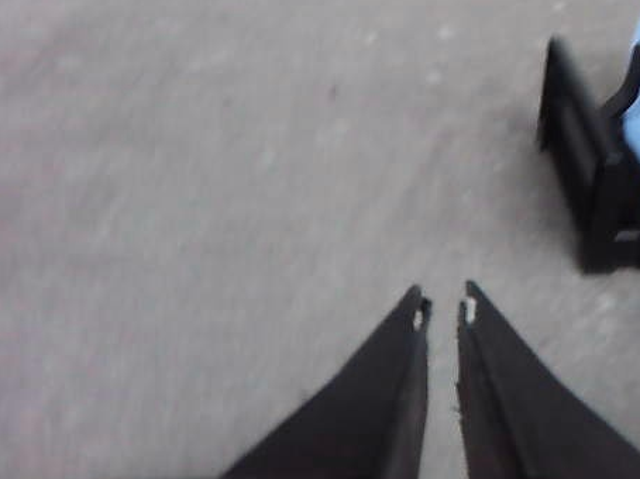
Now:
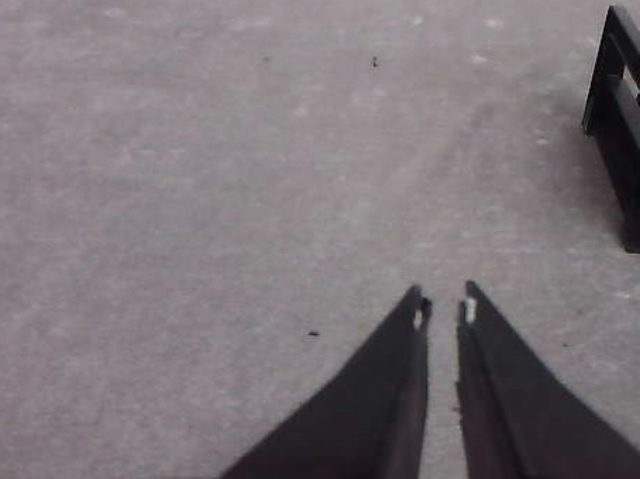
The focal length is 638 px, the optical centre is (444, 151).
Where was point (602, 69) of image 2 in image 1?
[549, 93]
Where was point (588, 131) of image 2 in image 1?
[542, 149]
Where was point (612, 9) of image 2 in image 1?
[553, 41]
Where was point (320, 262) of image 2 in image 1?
[302, 323]
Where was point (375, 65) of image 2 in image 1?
[335, 95]
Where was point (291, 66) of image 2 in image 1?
[252, 107]
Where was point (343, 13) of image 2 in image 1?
[297, 37]
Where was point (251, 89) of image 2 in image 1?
[216, 138]
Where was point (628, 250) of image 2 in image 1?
[584, 272]
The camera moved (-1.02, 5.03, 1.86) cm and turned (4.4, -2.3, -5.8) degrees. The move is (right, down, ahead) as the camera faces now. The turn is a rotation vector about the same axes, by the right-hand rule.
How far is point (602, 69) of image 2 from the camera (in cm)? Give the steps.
Same point in image 1: (549, 93)
Lens distortion: small
Corrected for the turn = (549, 93) rotated by (-4.4, 2.3, 5.8) degrees = (578, 154)
Disparity in y = 154 − 69 = 85 px
Pixels from centre = 154 − 151 = 3 px
Depth = (focal length × move down − pixels from centre × move ahead) ÷ disparity = (638 × 5.03 − 3 × 1.86) ÷ 85 = (3209.14 − 5.58) ÷ 85 = 3203.56 ÷ 85 = 37.7 cm
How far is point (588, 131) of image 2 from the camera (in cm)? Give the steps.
Same point in image 1: (542, 149)
Lens distortion: small
Corrected for the turn = (542, 149) rotated by (-4.4, 2.3, 5.8) degrees = (566, 210)
Disparity in y = 210 − 131 = 79 px
Pixels from centre = 210 − 151 = 59 px
Depth = (focal length × move down − pixels from centre × move ahead) ÷ disparity = (638 × 5.03 − 59 × 1.86) ÷ 79 = (3209.14 − 109.74) ÷ 79 = 3099.4 ÷ 79 = 39.2 cm
